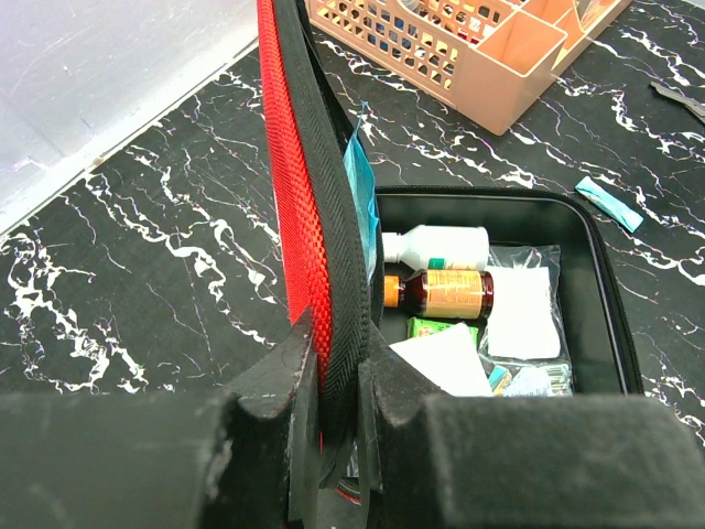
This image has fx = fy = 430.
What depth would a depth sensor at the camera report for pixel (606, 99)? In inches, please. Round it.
Depth: 21 inches.

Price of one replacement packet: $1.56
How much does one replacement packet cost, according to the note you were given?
$1.56

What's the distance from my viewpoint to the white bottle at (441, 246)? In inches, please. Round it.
Roughly 16 inches from the viewpoint.

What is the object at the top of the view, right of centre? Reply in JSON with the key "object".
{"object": "peach plastic basket"}

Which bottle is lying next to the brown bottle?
The white bottle is lying next to the brown bottle.

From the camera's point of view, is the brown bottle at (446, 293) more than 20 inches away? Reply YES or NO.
NO.

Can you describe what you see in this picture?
A black gripper is holding the red and black edge of an open case with bottles and packets inside, on a black marbled surface near a peach plastic basket.

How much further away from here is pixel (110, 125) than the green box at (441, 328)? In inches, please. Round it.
Close to 6 inches.

